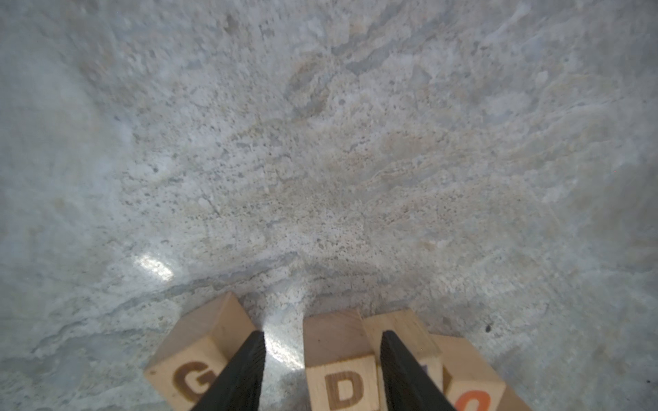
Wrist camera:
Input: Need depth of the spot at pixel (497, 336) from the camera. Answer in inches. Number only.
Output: 5.5
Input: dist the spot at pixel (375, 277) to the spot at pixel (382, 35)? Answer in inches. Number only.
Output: 4.2
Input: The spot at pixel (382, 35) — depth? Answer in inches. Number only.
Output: 3.9
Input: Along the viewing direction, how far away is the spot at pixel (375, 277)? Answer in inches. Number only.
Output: 4.8
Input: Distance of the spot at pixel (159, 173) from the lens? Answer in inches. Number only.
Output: 3.9
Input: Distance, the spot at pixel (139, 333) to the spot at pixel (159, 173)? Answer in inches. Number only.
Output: 3.0
